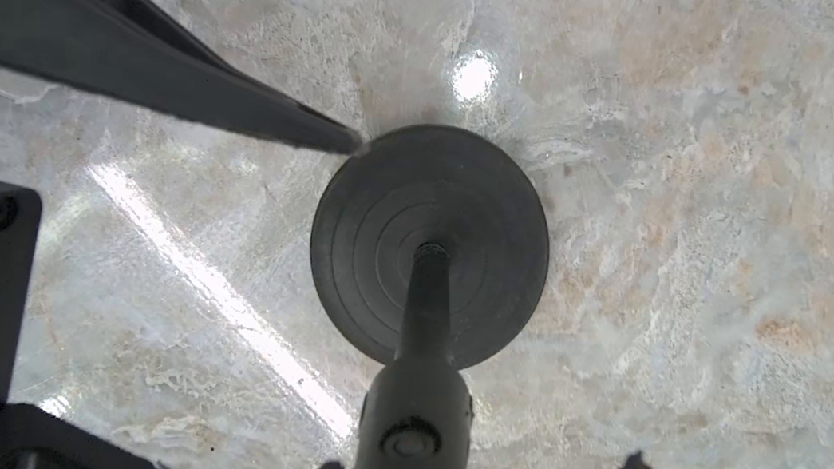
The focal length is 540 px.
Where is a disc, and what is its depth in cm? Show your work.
Position in the image: (432, 185)
Edges: (311, 237), (548, 253)
Size in pixels = √((548 − 311)² + (253 − 237)²) = 238 px
True size ≈ 11.1 cm
Depth = focal length × true size / size in pixels = 540 × 11.1 / 238 = 25.2 cm
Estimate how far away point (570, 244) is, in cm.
27.1
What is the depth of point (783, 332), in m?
0.288
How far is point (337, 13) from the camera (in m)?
0.246
